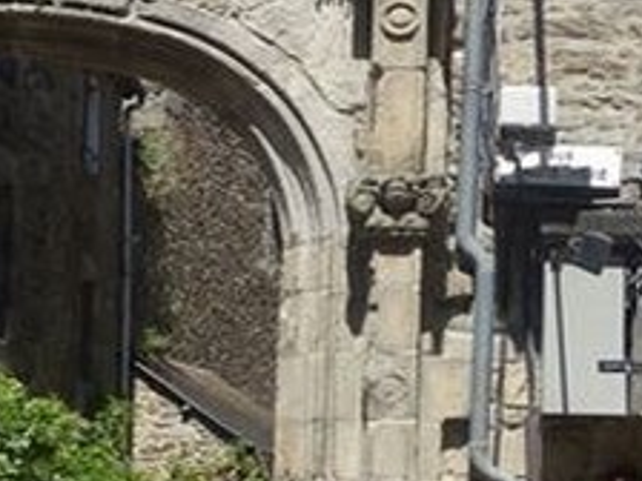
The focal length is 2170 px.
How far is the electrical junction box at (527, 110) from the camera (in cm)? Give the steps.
Edges: (498, 107), (557, 107)
Real span ≈ 21.9 cm
Span in the image = 557 - 498 = 59 px
Depth = focal length × real span / span in the image = 2170 × 21.9 / 59 = 805.5 cm
